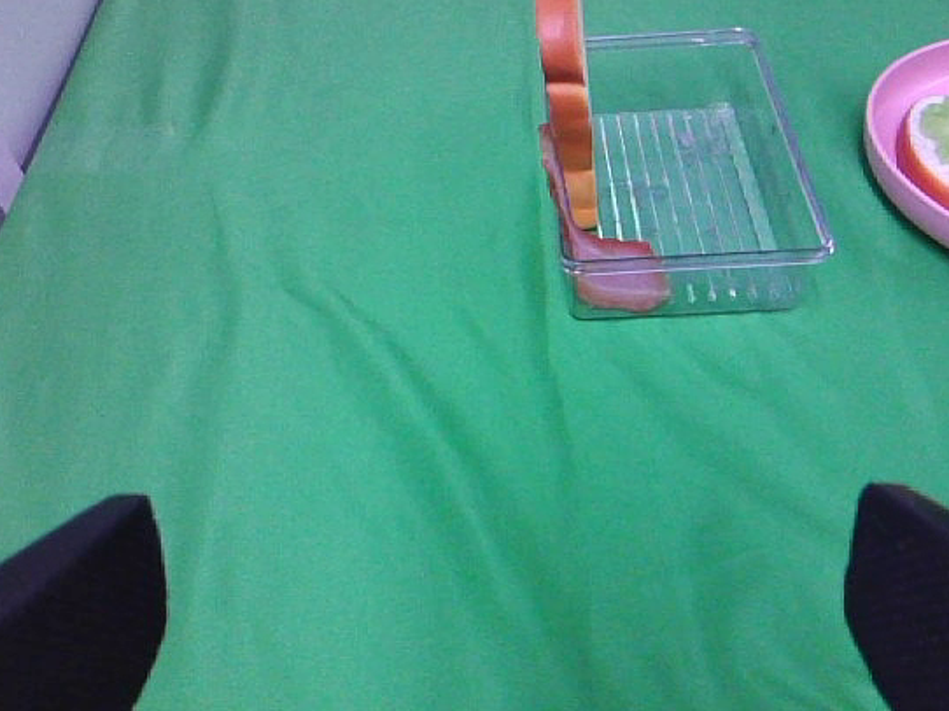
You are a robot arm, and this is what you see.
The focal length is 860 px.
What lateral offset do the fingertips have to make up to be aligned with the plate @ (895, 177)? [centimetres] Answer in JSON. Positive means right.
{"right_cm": 22.1}
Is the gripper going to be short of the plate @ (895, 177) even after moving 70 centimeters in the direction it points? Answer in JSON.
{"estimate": false}
